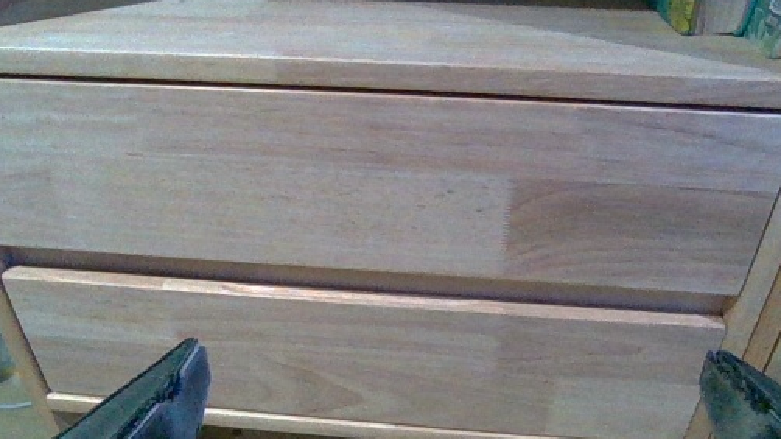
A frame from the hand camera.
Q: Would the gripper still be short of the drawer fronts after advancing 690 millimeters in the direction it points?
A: no
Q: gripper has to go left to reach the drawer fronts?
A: yes
